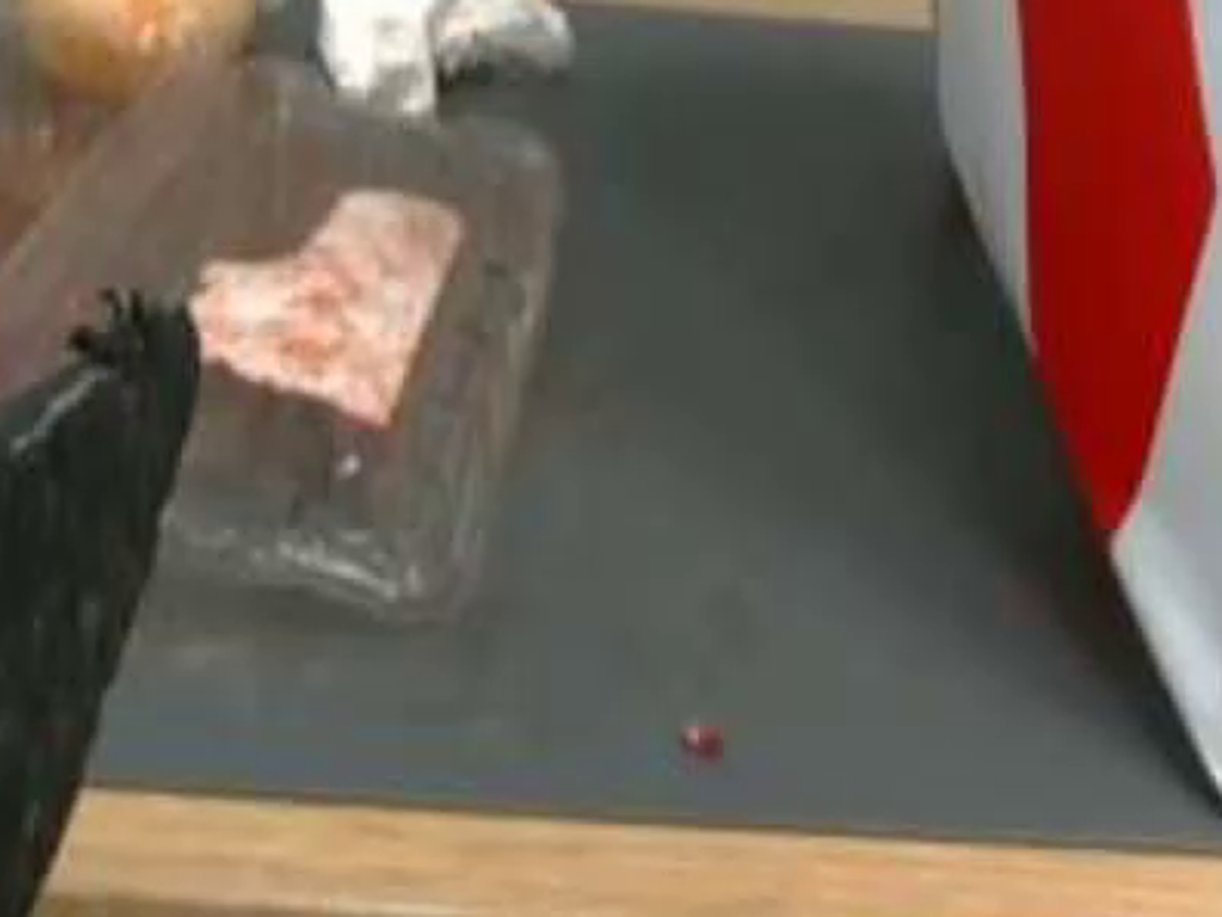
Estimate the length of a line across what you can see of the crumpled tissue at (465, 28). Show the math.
Real span ≈ 8.7 cm
Opposite edges: (314, 45), (565, 17)
Apparent span = √((565 − 314)² + (45 − 17)²) = 253 px
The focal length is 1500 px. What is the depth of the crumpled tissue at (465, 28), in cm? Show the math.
Depth = focal length × real span / apparent span = 1500 × 8.7 / 253 = 51.6 cm
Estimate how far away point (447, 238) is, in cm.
42.3
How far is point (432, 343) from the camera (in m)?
0.380
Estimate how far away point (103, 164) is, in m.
0.407
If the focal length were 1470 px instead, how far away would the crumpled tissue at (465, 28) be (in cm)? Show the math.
Depth = focal length × real span / apparent span = 1470 × 8.7 / 253 = 50.5 cm
